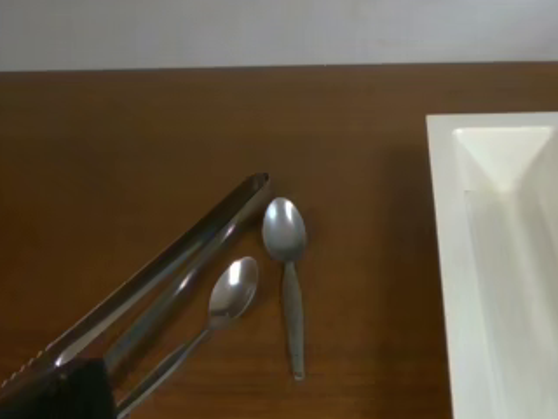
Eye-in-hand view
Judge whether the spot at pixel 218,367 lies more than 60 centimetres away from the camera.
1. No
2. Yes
1. No
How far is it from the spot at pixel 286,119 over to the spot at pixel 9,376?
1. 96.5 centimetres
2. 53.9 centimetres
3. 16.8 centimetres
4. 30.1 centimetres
4. 30.1 centimetres
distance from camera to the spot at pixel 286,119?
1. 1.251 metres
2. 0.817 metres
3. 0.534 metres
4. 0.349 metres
3. 0.534 metres
